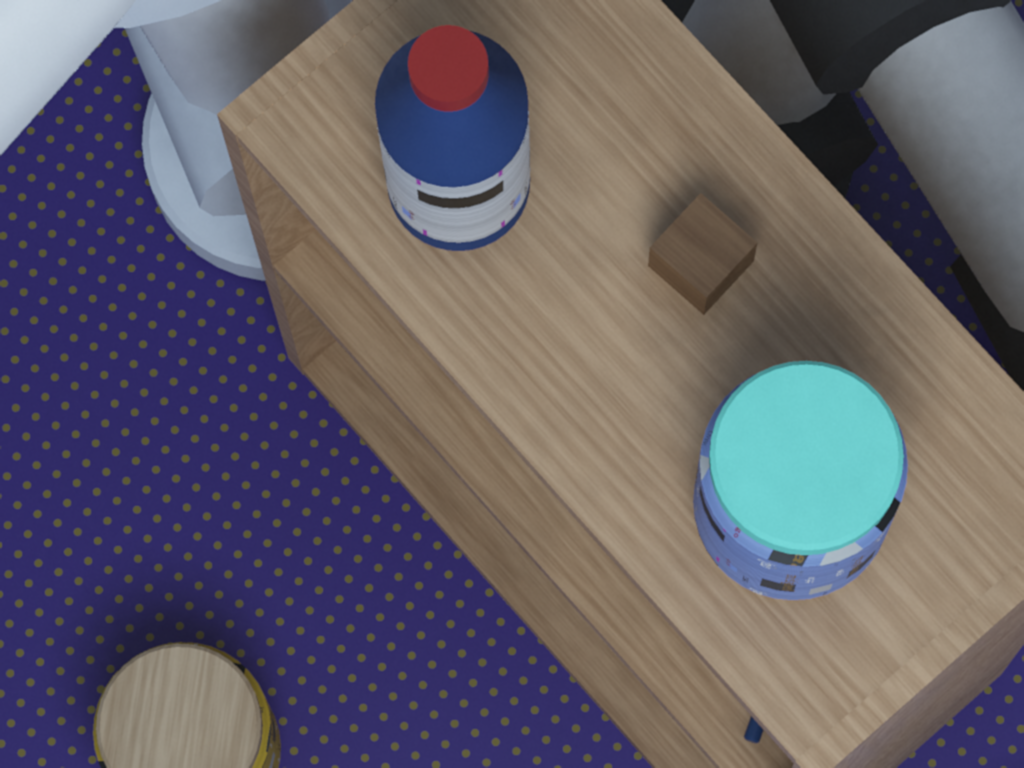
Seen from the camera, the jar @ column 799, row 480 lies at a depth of 5.0 feet.
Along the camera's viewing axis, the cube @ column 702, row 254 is 5.4 feet out.
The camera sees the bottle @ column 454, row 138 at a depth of 5.0 feet.
